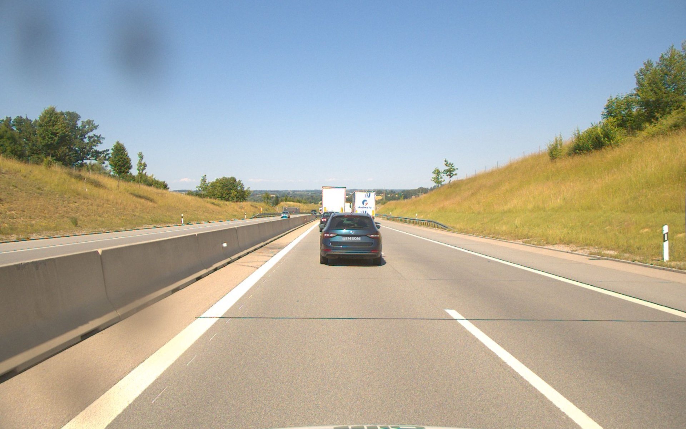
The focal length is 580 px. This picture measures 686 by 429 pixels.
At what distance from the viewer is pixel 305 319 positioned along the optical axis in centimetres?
807

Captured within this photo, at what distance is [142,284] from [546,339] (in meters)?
6.51

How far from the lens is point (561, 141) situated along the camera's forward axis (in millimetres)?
52729

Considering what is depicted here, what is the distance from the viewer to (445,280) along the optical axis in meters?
13.0

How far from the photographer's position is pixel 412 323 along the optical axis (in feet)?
26.1

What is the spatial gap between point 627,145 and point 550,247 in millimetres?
15965

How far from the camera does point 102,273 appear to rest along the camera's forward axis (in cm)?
822

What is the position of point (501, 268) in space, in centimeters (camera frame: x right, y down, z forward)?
(422, 151, 1594)

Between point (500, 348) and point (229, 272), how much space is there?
916 centimetres

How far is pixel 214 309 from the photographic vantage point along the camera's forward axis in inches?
350

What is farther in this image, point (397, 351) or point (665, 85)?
point (665, 85)

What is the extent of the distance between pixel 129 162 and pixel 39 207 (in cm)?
2486

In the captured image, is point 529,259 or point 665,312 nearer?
point 665,312

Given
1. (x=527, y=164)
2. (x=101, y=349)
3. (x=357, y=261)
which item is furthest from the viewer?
(x=527, y=164)

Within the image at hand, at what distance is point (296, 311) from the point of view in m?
8.71

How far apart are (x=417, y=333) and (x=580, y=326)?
2344mm

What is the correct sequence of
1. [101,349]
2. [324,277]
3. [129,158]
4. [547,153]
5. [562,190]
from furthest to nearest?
1. [129,158]
2. [547,153]
3. [562,190]
4. [324,277]
5. [101,349]

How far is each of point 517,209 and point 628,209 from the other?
1619 centimetres

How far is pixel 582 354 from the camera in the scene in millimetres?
6266

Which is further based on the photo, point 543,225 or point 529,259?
point 543,225

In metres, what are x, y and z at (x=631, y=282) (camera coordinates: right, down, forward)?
(6.33, 1.53, 12.93)

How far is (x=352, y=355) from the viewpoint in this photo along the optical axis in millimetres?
6119

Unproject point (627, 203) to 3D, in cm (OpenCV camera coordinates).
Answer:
(1302, -33, 2690)
